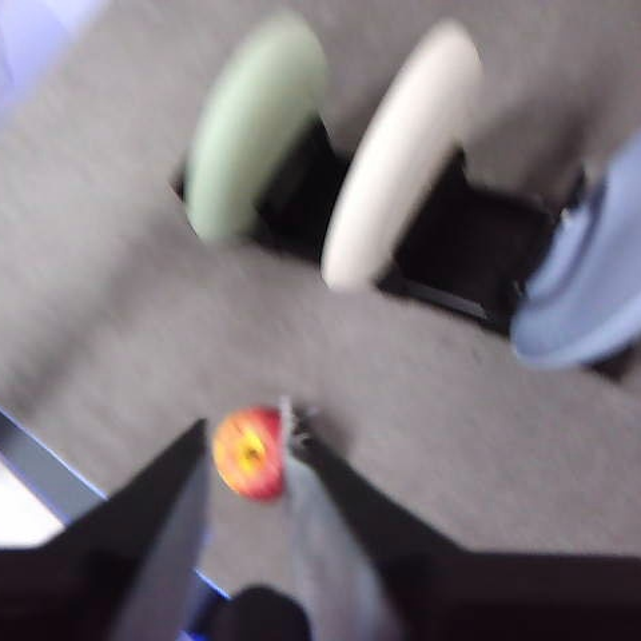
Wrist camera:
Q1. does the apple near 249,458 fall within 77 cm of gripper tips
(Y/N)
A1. Y

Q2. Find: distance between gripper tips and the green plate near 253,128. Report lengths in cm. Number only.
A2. 39.0

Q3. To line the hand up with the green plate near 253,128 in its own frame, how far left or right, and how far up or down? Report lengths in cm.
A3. right: 0.4 / up: 4.0

